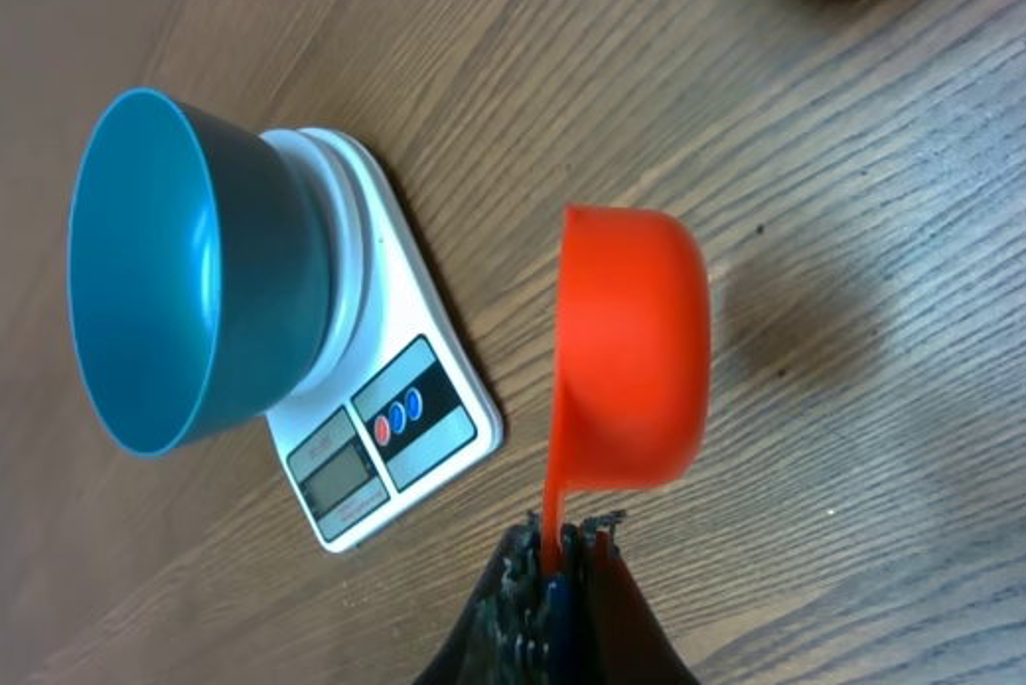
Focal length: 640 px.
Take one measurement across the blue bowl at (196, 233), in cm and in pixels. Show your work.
Physical size ≈ 13.7 cm
Opposite edges: (199, 111), (199, 439)
Apparent size = 439 − 111 = 328 px
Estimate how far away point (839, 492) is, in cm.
21.4
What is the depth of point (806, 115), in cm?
21.8
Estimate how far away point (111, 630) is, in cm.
57.8
